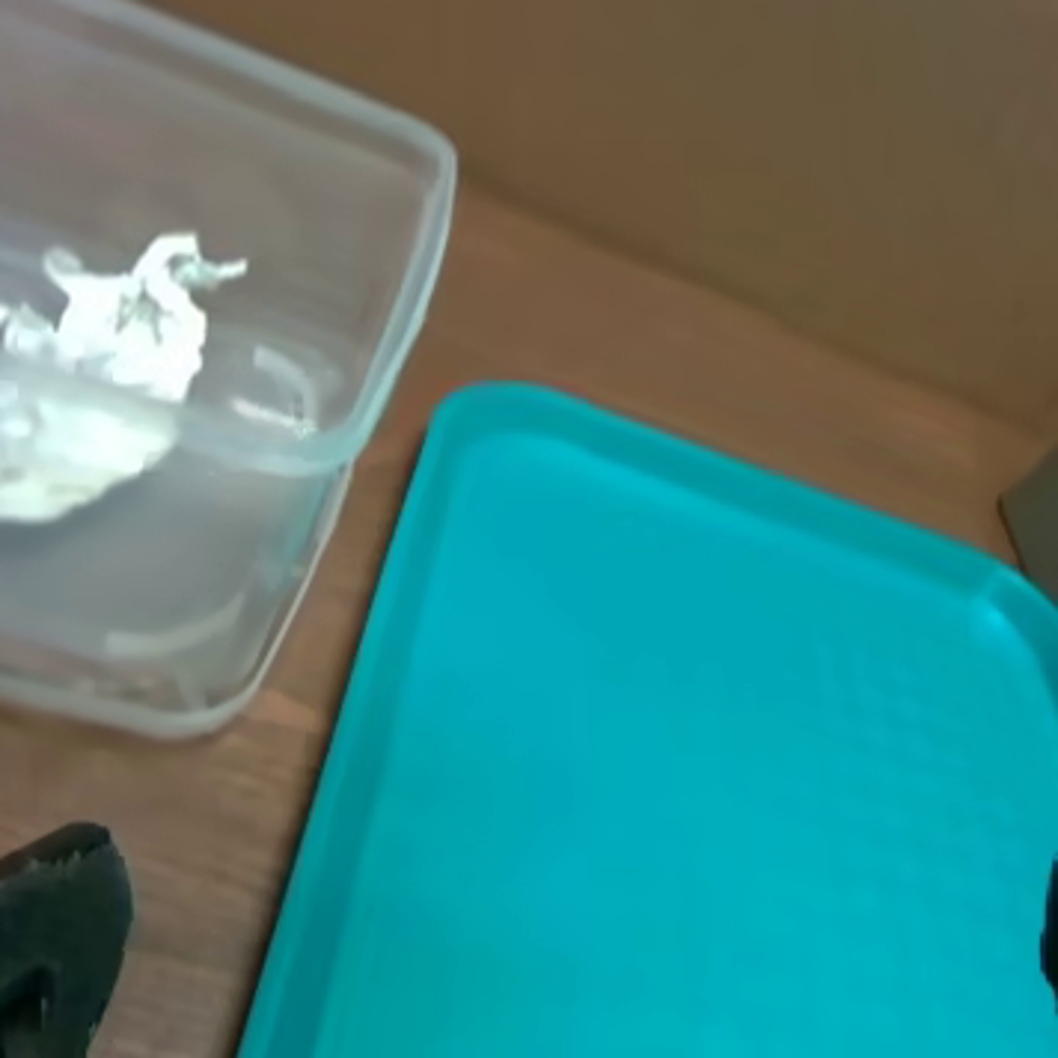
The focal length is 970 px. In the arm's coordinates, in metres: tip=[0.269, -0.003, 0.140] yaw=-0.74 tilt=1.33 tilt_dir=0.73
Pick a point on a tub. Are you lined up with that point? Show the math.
Tub: at (307, 479)
Where the gripper would land, going straight down: below the picture
Error right in the picture: about -0.041 m
Error up in the picture: about 0.105 m
Picture right, in the arm's axes = (cos(yaw), sin(yaw)) = (cos(-0.74), sin(-0.74)) = (0.738, -0.674)
Picture up, in the arm's axes = (-sin(yaw), cos(yaw)) = (0.674, 0.738)
Move = error right * picture right + error up * picture up = -0.041 * (0.738, -0.674) + 0.105 * (0.674, 0.738) = (0.041, 0.105) m
Goal = tip + move = (0.269, -0.003) + (0.041, 0.105) = (0.310, 0.102) m
Length of the move = sqrt(0.041^2 + 0.105^2) = 0.113 m
Lined up (within 0.02 m)? 0.113 >= 0.02, so no
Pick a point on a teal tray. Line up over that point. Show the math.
Teal tray: at (679, 747)
Where the gripper would land, going straight down: below the picture
Error right in the picture: about 0.092 m
Error up in the picture: about 0.144 m
Picture right, in the arm's axes = (cos(yaw), sin(yaw)) = (cos(-0.74), sin(-0.74)) = (0.738, -0.674)
Picture up, in the arm's axes = (-sin(yaw), cos(yaw)) = (0.674, 0.738)
Move = error right * picture right + error up * picture up = 0.092 * (0.738, -0.674) + 0.144 * (0.674, 0.738) = (0.165, 0.044) m
Goal = tip + move = (0.269, -0.003) + (0.165, 0.044) = (0.434, 0.041) m
Length of the move = sqrt(0.165^2 + 0.044^2) = 0.171 m
Lined up before the move (within 0.02 m)? 0.171 >= 0.02, so no
